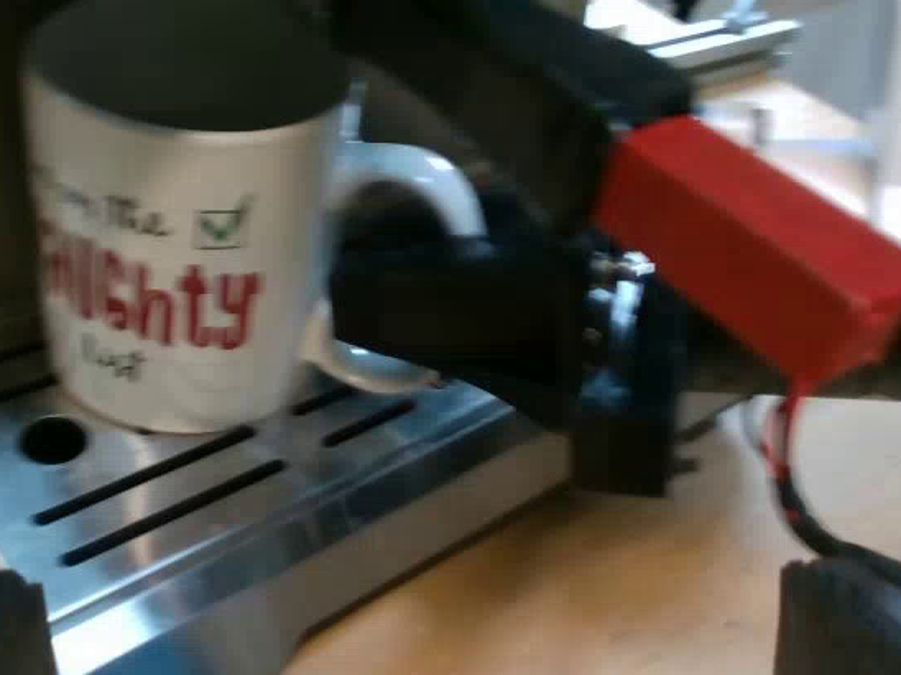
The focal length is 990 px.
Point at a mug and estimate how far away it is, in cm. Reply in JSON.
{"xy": [189, 194], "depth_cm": 22.8}
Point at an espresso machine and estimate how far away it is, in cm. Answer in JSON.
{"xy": [184, 557], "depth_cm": 25.3}
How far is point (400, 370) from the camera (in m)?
0.288
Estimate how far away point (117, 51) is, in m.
0.247
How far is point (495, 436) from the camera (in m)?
0.308
